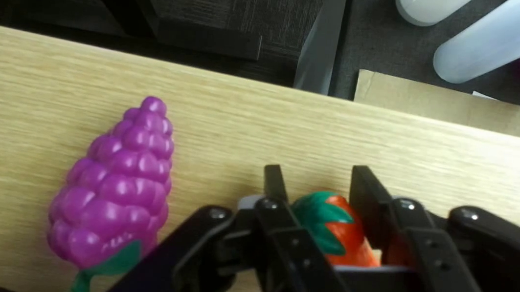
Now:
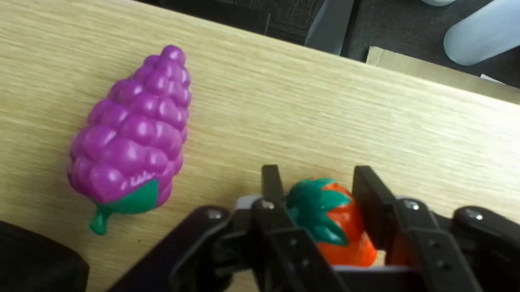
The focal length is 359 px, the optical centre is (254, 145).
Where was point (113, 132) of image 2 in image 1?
[91, 193]
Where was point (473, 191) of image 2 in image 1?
hidden
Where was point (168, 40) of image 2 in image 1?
[149, 88]
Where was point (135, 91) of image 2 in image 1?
[114, 148]
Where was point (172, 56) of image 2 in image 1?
[152, 108]
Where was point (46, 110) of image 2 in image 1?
[27, 165]
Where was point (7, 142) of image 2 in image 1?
out of view
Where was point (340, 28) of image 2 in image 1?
[329, 51]
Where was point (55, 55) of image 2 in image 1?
[35, 109]
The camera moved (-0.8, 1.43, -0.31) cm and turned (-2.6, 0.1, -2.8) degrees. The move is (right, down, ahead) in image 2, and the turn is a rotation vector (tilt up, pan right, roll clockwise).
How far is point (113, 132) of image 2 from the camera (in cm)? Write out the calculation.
Same point in image 1: (91, 193)
Lens distortion: small
With the camera's turn undone = (91, 193) rotated by (2.6, -0.1, 2.8) degrees = (89, 169)
Disparity in y = 169 - 132 = 37 px
Pixels from centre = 169 - 145 = 24 px
Depth = (focal length * move down - pixels from centre * move ahead) / disparity = (359 * 1.43 - 24 * (-0.31)) / 37 = (513.37 - (-7.44)) / 37 = 520.81 / 37 = 14.1 cm
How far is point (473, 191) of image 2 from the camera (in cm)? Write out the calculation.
Same point in image 1: hidden, so can't triangulate
Depth by eye: about 19.1 cm
